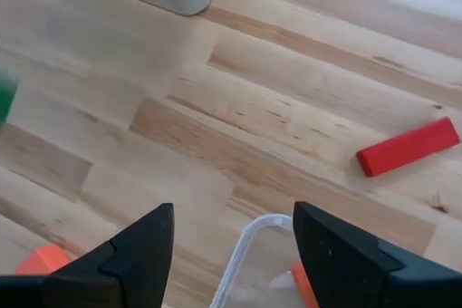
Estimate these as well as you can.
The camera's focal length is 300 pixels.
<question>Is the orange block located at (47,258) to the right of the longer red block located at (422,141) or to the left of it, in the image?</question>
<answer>left</answer>
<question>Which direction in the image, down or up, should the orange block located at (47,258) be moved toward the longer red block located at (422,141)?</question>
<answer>up</answer>
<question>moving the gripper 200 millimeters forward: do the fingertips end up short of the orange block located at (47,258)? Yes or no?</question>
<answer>no</answer>
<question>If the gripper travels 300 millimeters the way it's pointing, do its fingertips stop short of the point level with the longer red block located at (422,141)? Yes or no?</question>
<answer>no</answer>
